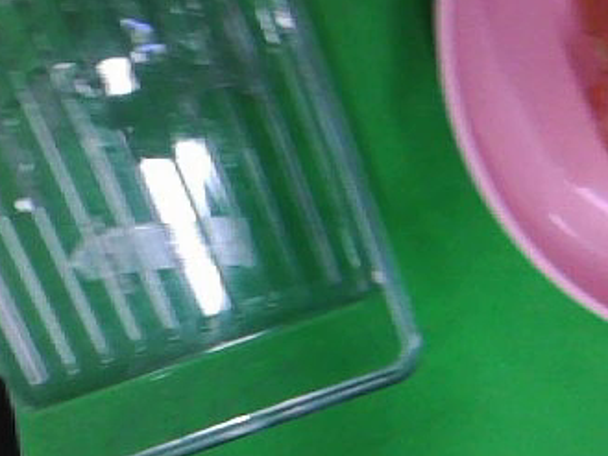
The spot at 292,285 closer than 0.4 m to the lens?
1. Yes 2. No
1. Yes
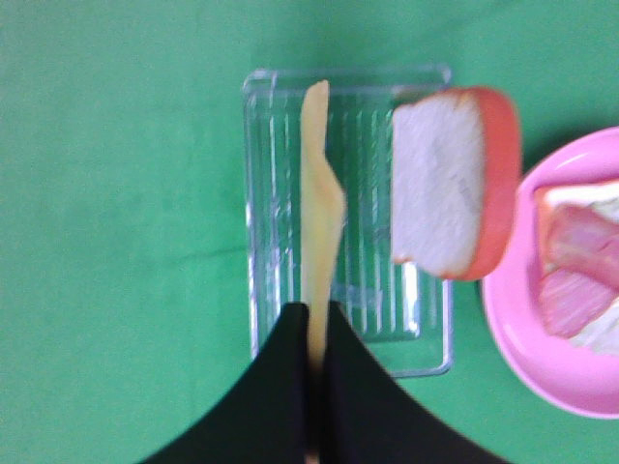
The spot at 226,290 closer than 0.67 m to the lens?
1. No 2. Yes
2. Yes
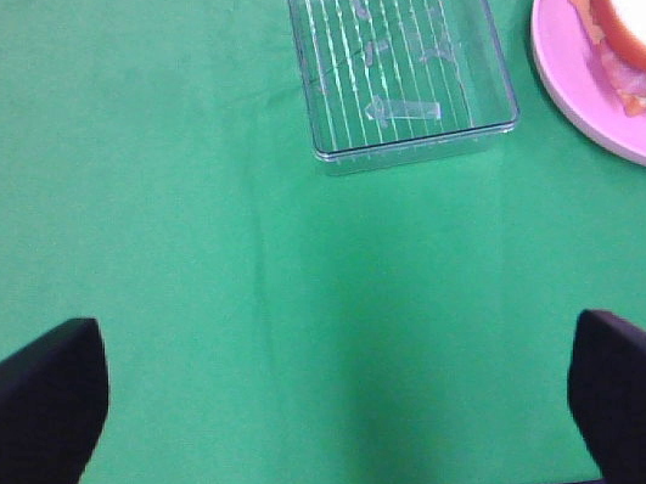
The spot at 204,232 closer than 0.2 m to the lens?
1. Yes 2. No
2. No
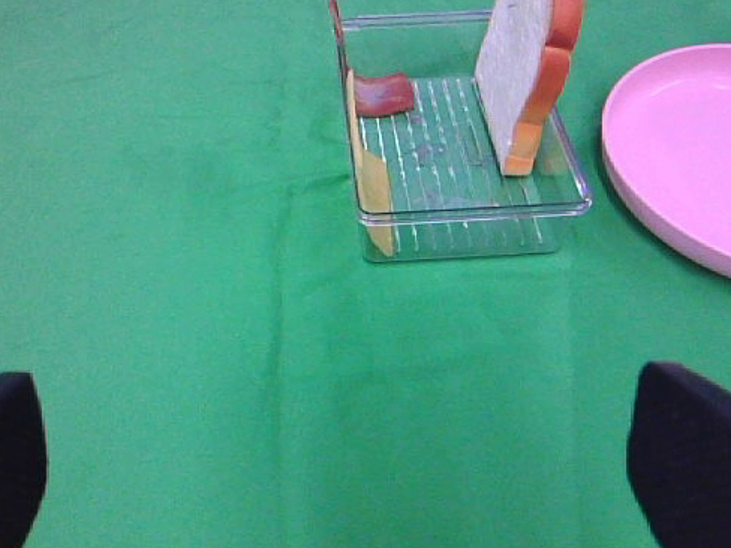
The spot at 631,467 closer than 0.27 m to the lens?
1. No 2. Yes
2. Yes
